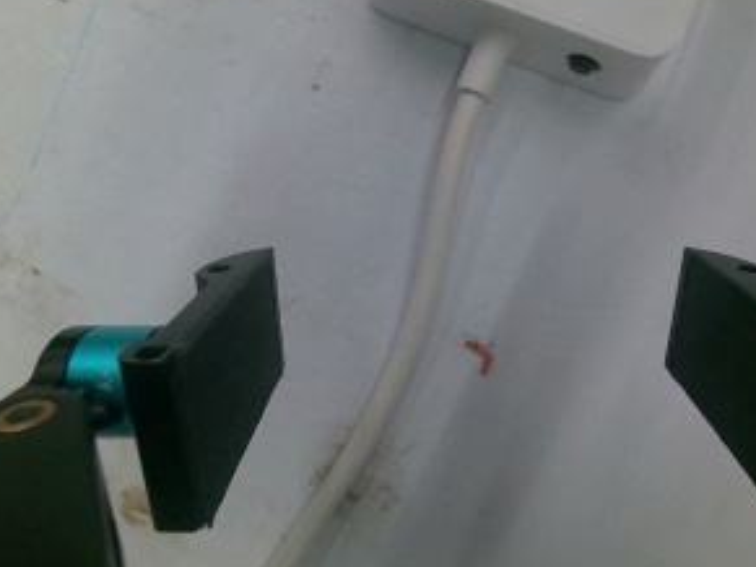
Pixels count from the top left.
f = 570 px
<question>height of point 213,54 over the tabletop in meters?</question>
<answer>0.000</answer>
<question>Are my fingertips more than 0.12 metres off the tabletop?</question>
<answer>No.</answer>
